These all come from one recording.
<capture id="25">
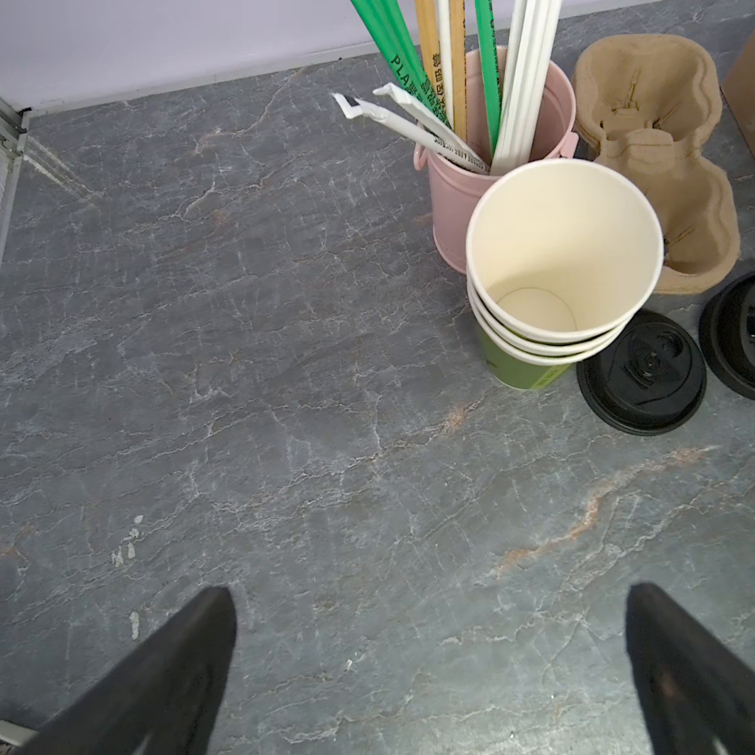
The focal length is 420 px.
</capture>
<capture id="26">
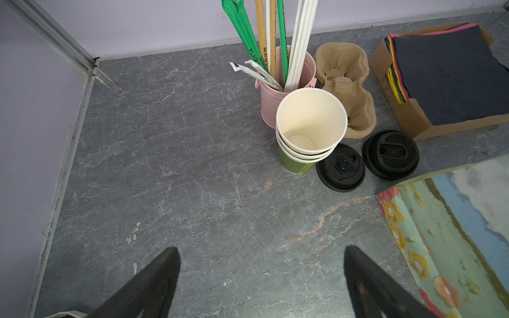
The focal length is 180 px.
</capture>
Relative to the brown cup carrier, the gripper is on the left.
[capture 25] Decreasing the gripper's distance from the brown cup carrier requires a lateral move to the right.
